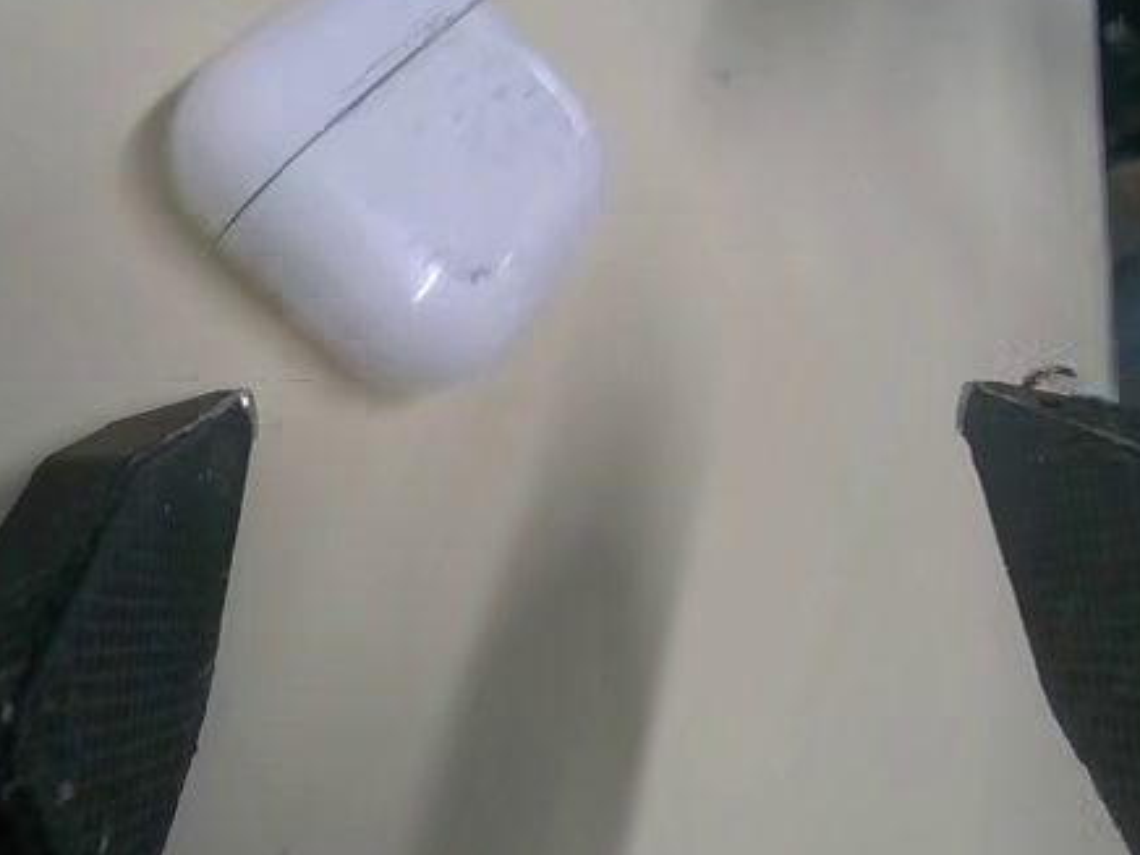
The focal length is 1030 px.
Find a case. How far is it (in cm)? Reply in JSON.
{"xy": [393, 168], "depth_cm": 10.4}
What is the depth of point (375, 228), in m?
0.10
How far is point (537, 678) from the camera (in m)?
0.11
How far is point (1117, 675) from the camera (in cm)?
7.3
